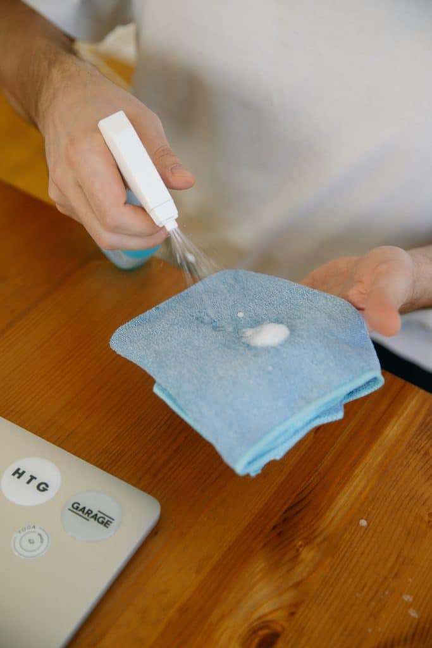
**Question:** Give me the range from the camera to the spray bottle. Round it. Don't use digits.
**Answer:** Seventy-seven centimetres

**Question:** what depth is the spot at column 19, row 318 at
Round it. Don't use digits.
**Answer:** Eighty-eight centimetres

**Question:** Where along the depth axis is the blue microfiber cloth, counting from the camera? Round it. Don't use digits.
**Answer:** Seventy-one centimetres

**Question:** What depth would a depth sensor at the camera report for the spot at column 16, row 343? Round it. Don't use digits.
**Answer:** Eighty-five centimetres

